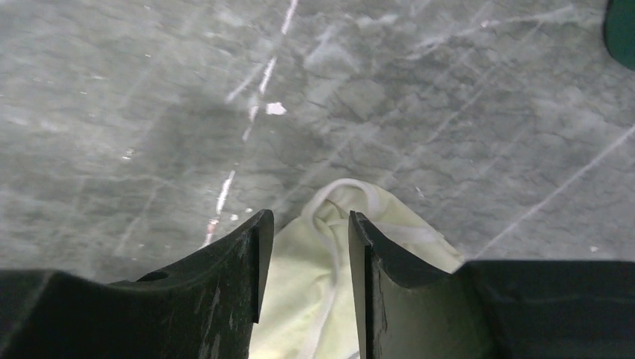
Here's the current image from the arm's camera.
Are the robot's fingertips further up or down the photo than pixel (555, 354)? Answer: The robot's fingertips are further up in the photo.
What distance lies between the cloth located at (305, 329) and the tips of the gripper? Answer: I'd put it at 74 mm.
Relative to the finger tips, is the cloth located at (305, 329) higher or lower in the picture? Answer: The cloth located at (305, 329) is lower in the picture.
